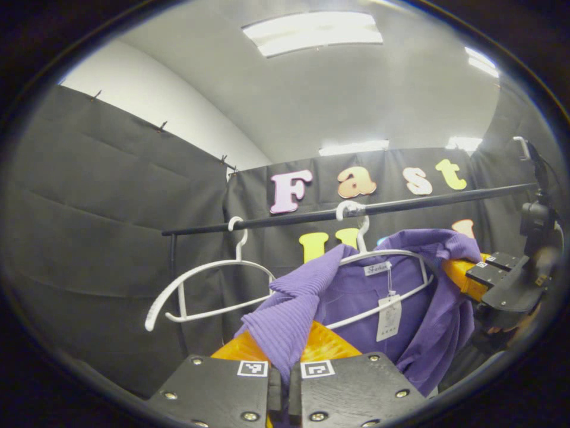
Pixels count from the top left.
Which one's nearer, the surface at (317, 236) or the black rail at pixel (423, 202)? Answer: the black rail at pixel (423, 202)
Say the depth of the surface at (336, 104). Answer: 1.88 m
Depth-wise, the surface at (346, 219) or the surface at (270, 110): which comes first? Answer: the surface at (346, 219)
Which one is closer to the lens, the surface at (256, 207) or the surface at (337, 100), in this image? Answer: the surface at (256, 207)
how far is it the black rail at pixel (423, 202) to the surface at (336, 104) Answer: 2.25 m
